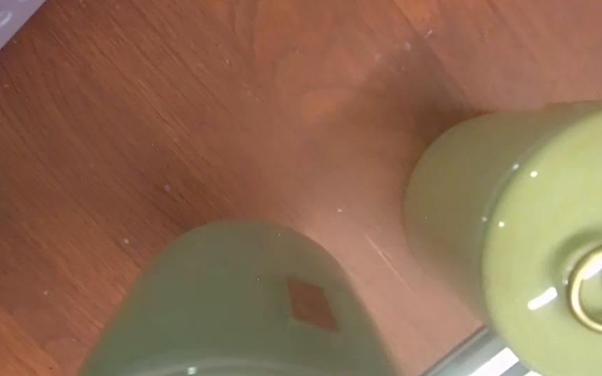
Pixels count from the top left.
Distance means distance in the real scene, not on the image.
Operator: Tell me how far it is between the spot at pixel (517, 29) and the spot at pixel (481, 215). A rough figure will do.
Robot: 111 mm.
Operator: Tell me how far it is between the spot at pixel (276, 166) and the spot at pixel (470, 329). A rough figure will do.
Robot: 120 mm.
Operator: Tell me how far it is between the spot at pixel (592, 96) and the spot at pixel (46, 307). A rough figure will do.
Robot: 271 mm.
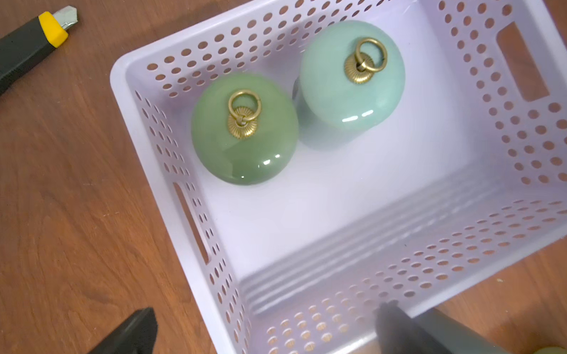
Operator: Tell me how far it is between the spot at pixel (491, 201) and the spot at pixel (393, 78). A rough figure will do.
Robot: 193 mm.
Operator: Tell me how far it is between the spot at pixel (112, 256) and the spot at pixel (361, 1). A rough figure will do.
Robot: 357 mm.
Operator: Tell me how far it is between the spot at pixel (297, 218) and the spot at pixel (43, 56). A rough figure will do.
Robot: 320 mm.
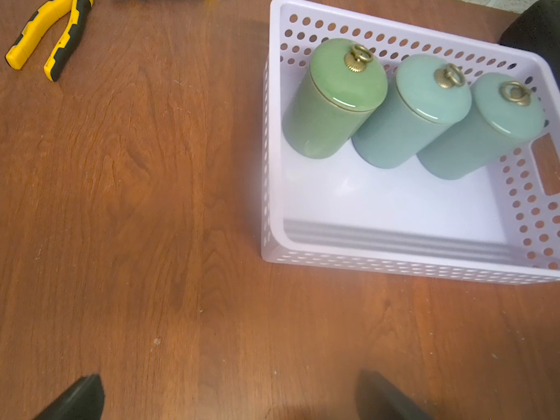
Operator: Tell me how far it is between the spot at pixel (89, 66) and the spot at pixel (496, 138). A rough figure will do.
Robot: 447 mm.
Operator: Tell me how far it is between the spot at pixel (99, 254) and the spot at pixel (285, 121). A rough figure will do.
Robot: 241 mm.
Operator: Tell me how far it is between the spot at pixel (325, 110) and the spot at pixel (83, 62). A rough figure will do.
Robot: 276 mm.
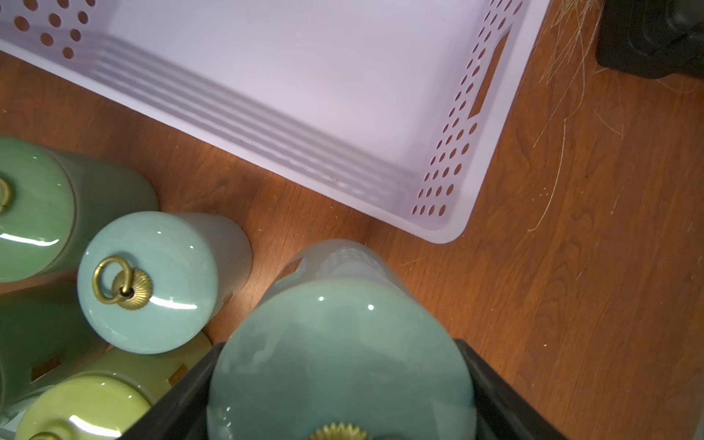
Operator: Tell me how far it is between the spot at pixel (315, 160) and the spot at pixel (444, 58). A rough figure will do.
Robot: 157 mm.
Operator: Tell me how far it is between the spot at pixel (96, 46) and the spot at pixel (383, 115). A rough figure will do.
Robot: 260 mm.
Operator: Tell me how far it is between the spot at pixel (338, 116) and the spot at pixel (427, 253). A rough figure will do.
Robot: 150 mm.
